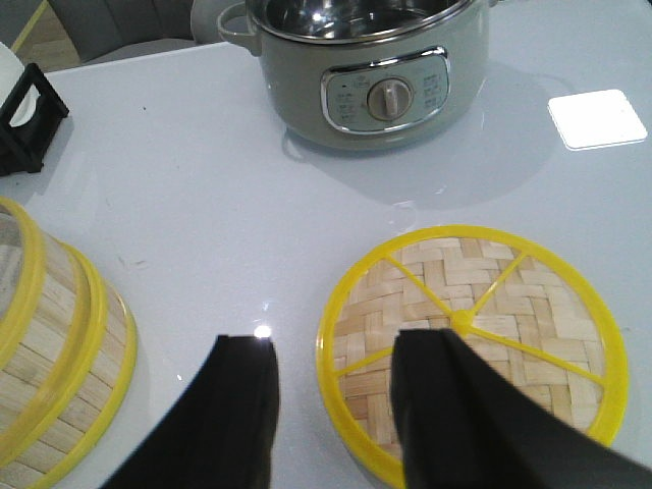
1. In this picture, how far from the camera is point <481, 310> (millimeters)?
367 mm
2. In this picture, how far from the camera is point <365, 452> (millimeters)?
337 mm
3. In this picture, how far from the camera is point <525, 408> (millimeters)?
79 mm
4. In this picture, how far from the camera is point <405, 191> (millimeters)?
503 mm
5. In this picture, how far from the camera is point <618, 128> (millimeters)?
508 mm
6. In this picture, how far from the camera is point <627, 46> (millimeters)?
588 mm
